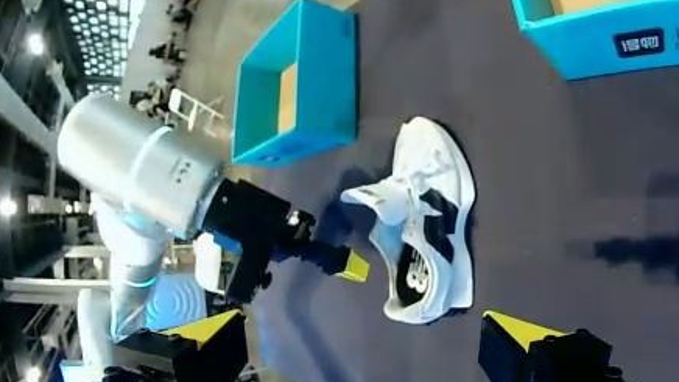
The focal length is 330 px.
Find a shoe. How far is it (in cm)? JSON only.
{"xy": [424, 203], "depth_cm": 41.7}
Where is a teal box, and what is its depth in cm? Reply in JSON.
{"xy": [625, 36], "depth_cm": 20.3}
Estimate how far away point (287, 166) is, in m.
0.87
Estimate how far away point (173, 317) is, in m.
2.84
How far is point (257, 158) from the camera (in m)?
0.79
